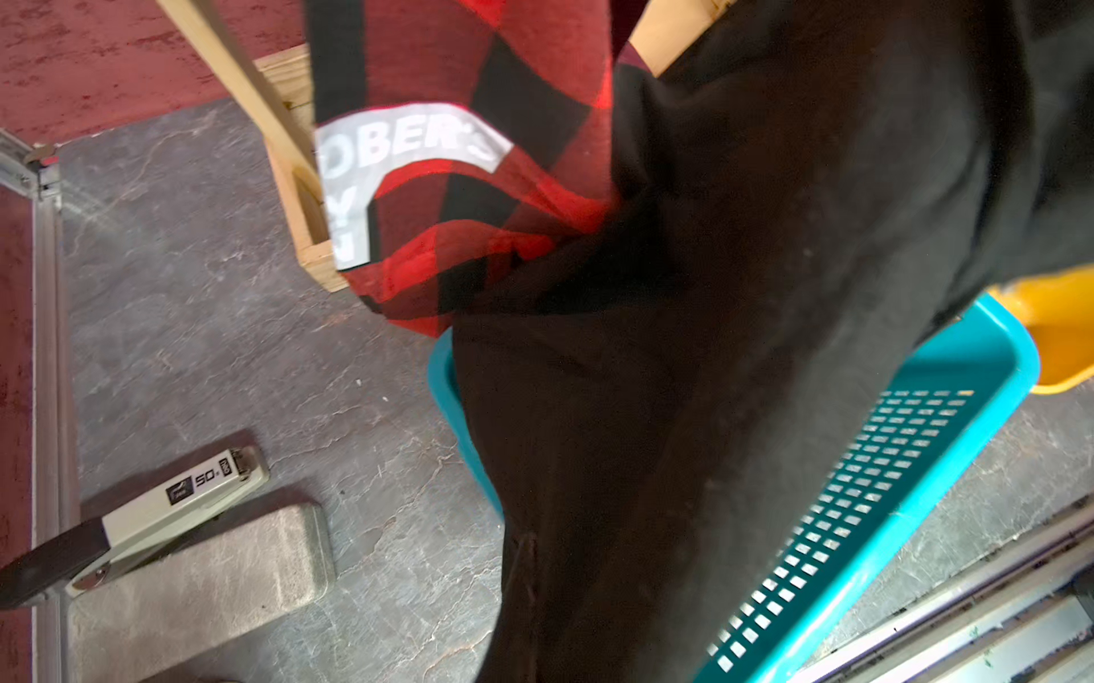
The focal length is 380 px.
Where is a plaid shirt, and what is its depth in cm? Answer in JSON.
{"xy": [474, 195], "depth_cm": 19.5}
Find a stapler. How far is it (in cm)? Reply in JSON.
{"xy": [171, 497], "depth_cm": 28.0}
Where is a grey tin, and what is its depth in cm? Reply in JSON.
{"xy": [207, 567], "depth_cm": 27.4}
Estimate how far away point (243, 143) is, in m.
0.423
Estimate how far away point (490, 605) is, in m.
0.300
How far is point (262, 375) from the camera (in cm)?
35.0
